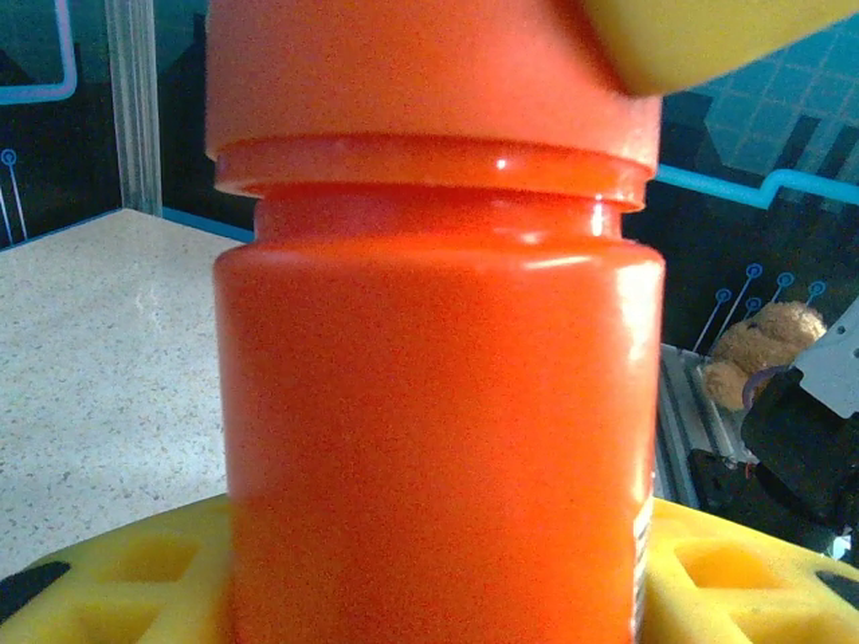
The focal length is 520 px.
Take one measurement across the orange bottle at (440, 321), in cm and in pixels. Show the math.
Actual size ≈ 4.6 cm
Edges: (218, 321), (661, 321)
Size in the image = 661 − 218 = 443 px
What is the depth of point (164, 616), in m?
0.05
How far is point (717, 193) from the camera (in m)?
0.58
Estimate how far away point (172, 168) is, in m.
0.73
